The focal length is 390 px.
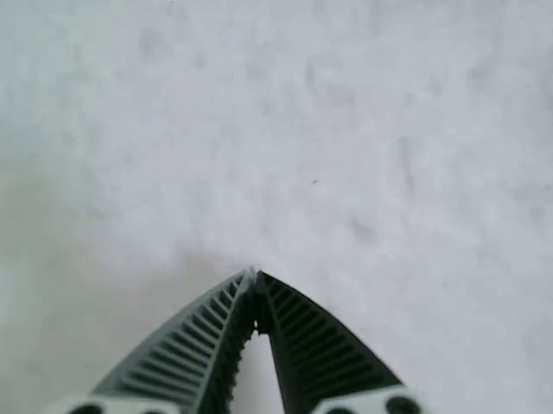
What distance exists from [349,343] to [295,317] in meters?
0.016

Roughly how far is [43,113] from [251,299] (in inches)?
4.39

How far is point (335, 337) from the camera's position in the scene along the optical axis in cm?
9.6

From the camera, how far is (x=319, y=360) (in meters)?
0.090

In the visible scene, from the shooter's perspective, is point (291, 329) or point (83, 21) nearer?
point (291, 329)

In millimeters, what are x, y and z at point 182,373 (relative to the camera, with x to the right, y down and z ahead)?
(-18, 37, 85)

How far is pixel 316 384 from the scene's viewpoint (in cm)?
8.5

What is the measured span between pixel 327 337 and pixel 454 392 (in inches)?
3.39

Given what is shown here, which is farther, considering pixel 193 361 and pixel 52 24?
pixel 52 24

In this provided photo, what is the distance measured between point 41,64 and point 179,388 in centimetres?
14.0

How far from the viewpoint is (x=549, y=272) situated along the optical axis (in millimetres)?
152

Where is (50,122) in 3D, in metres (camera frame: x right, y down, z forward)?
(-0.086, -0.032, 0.156)

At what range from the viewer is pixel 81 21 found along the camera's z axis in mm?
158

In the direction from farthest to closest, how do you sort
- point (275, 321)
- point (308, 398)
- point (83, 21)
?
1. point (83, 21)
2. point (275, 321)
3. point (308, 398)

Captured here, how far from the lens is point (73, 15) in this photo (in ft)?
0.518

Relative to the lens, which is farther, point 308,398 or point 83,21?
point 83,21

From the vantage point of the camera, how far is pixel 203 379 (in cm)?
8.4

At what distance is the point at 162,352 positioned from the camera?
0.089 m

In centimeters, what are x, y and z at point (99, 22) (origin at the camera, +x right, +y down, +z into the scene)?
(-6.7, -7.2, 15.8)

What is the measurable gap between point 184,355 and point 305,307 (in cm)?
3.5

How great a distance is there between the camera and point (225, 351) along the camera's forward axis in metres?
0.095

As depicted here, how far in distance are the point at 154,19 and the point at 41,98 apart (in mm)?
55

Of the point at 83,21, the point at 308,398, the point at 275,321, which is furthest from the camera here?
the point at 83,21
